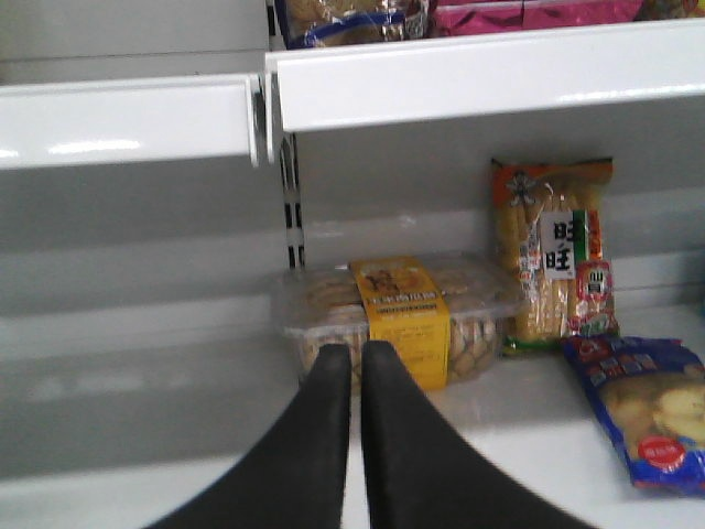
1. What's the as-the-crow-flies distance from the point at (280, 387) to the point at (491, 492)?
Options: 32.4 centimeters | 50.7 centimeters
50.7 centimeters
2. I want the depth gap: how far behind the point at (491, 492) is the point at (261, 42)?
Options: 48.4 centimeters | 33.7 centimeters
48.4 centimeters
3. Taking depth into account, what's the distance between the point at (390, 337) and the point at (550, 450)?
Options: 15.6 centimeters | 25.3 centimeters
15.6 centimeters
4. The point at (280, 387) — depth?
Options: 28.4 centimeters | 55.2 centimeters
55.2 centimeters
5. Which of the point at (550, 450) and the point at (193, 202) is at the greater distance from the camera?
Options: the point at (550, 450) | the point at (193, 202)
the point at (193, 202)
